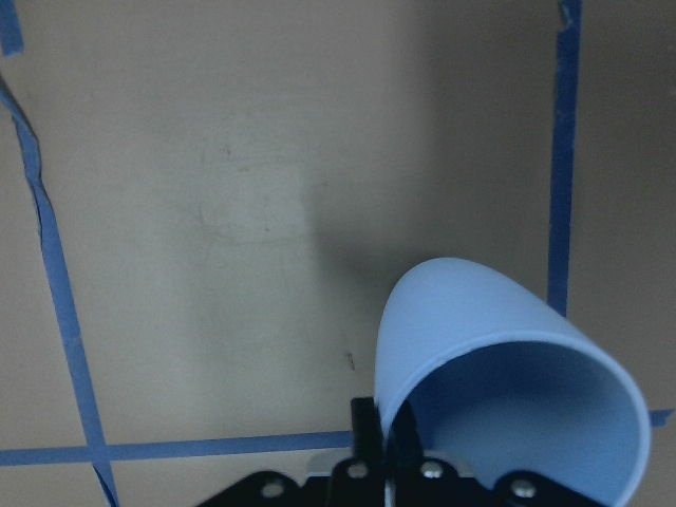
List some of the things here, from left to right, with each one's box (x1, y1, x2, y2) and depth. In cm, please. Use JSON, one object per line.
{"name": "blue tape", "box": [0, 0, 23, 57], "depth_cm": 21.0}
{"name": "blue tape", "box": [0, 78, 116, 497], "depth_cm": 23.6}
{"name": "blue tape", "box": [0, 447, 91, 467], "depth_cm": 26.3}
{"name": "blue tape", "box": [109, 431, 352, 461], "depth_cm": 26.1}
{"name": "blue tape", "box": [547, 0, 581, 316], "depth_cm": 21.1}
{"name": "blue tape", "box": [650, 409, 675, 428], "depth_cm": 25.8}

